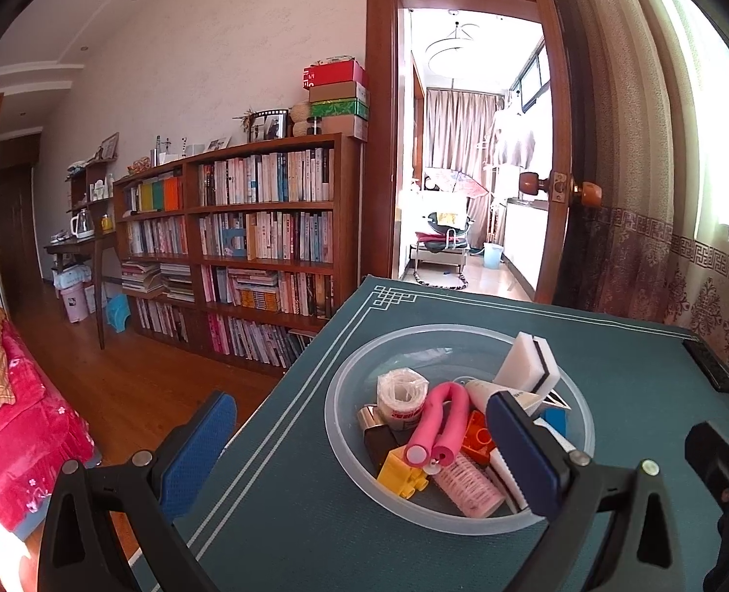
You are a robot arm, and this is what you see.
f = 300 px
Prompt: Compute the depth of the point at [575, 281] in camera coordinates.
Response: ~75 cm

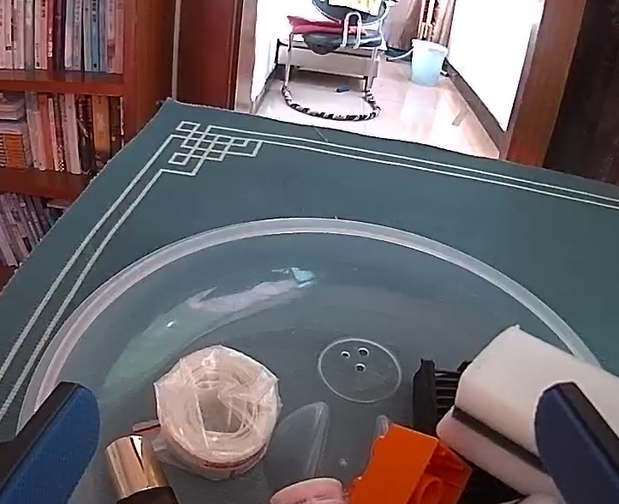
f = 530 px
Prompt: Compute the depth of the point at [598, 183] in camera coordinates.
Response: ~44 cm

